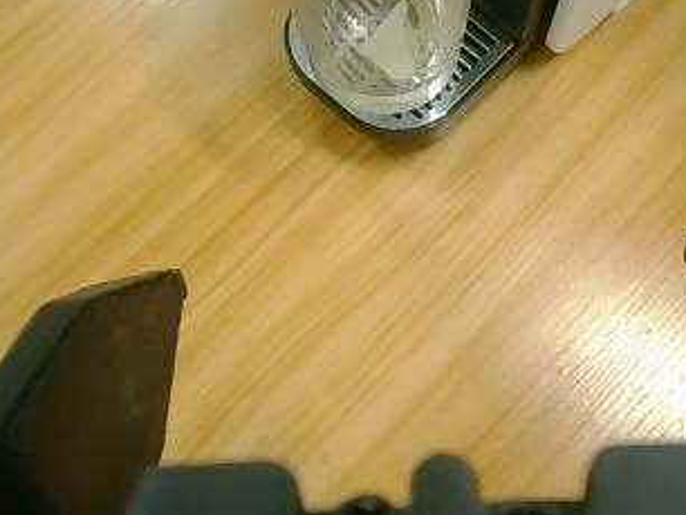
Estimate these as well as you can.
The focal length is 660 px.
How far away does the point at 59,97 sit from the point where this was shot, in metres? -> about 0.322m
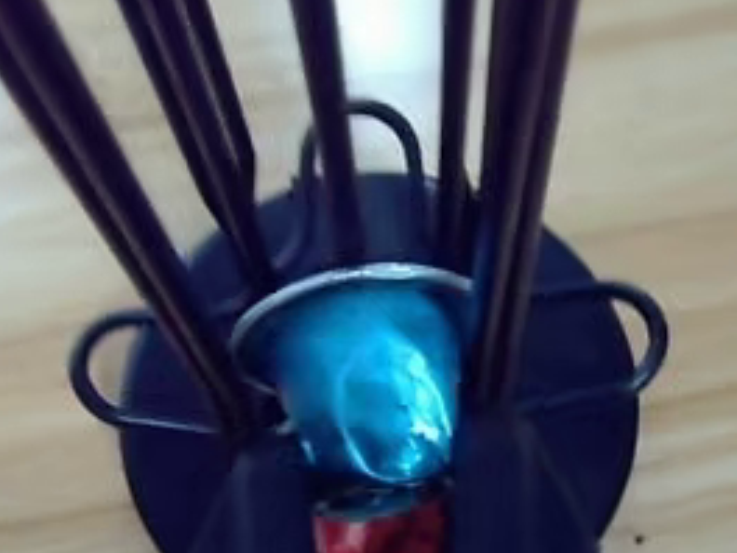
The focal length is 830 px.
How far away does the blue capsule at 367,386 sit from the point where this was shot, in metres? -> about 0.111m
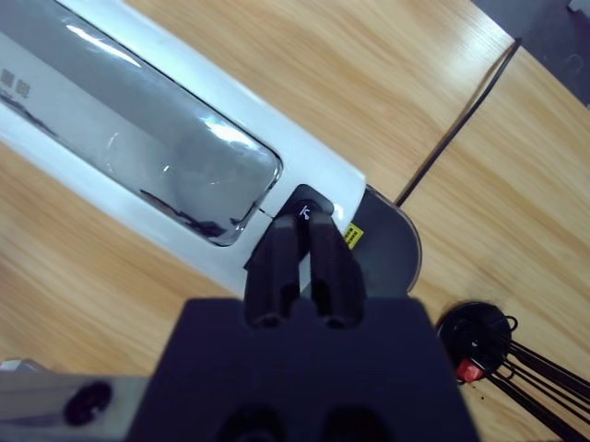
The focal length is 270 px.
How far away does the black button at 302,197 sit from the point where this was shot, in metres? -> about 0.125m
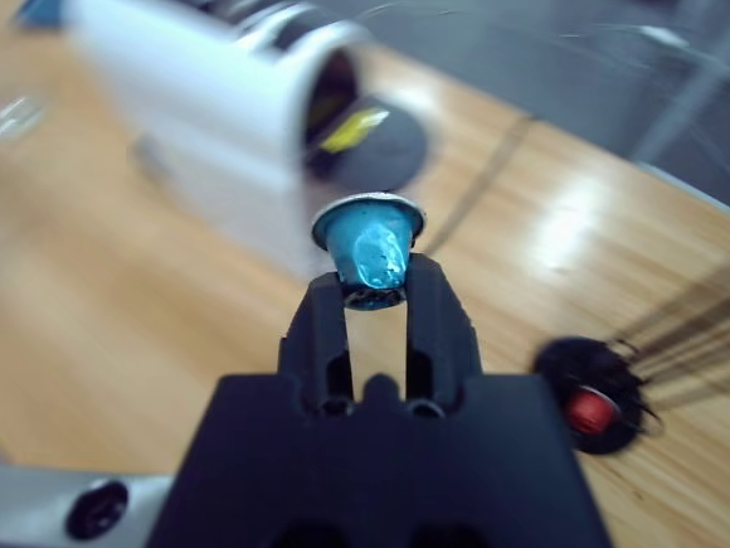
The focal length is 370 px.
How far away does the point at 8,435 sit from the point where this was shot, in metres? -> about 0.299m
